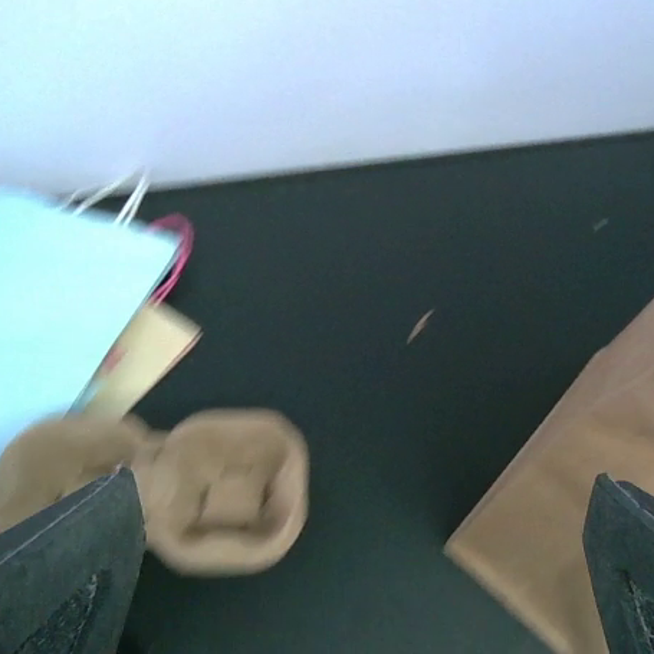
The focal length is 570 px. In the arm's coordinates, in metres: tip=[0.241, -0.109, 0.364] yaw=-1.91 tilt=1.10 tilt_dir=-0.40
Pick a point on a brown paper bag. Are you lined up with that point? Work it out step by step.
Brown paper bag: pixel (637, 420)
Where the gripper would land if it went straight down: below the picture
Gap right in the picture ≈ 0.115 m
Gap up in the picture ≈ 0.067 m
Picture right, in the arm's axes = (cos(yaw), sin(yaw)) = (cos(-1.91), sin(-1.91)) = (-0.333, -0.943)
Picture up, in the arm's axes = (-sin(yaw), cos(yaw)) = (0.943, -0.333)
Move = gap right × picture right + gap up × picture up = 0.115 × (-0.333, -0.943) + 0.067 × (0.943, -0.333) = (0.025, -0.131) m
Target = tip + move = (0.241, -0.109) + (0.025, -0.131) = (0.266, -0.240) m
Length of the move = √(0.025² + (-0.131)²) = 0.133 m
Lined up (within 0.02 m)? 0.133 ≥ 0.02, so no
